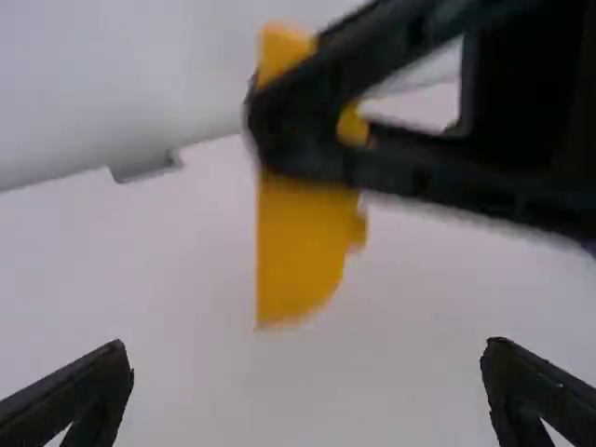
Estimate how far from the lens the spot at pixel (254,243) is. (Unit: inches)
approx. 12.7 inches

Check which of the spot at pixel (276,184) and the spot at pixel (82,169) is farther from the camera.
the spot at pixel (82,169)

Compute the depth of the spot at pixel (337,137) in camera coordinates. (Unit: inches)
approx. 2.5 inches

depth of the spot at pixel (432,329)
(Unit: inches)
approx. 11.7 inches

